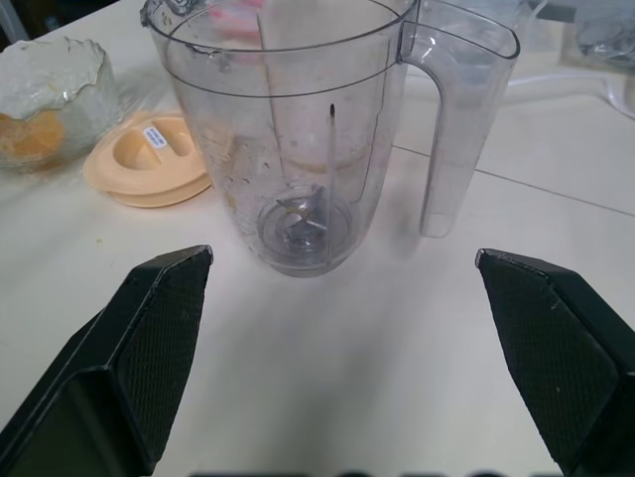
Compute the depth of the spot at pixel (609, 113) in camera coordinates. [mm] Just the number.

378

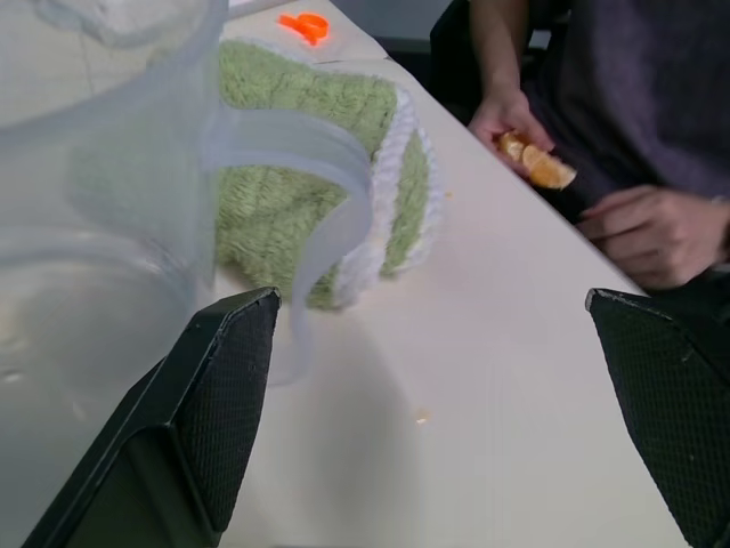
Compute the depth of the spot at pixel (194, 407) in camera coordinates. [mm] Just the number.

61

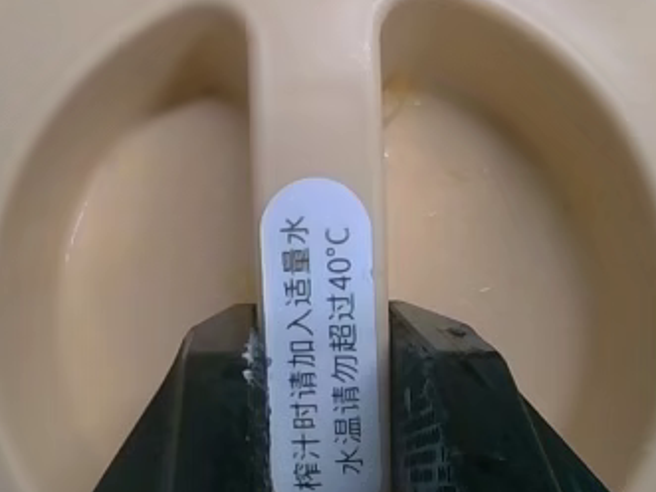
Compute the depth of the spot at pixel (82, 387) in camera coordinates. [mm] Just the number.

111

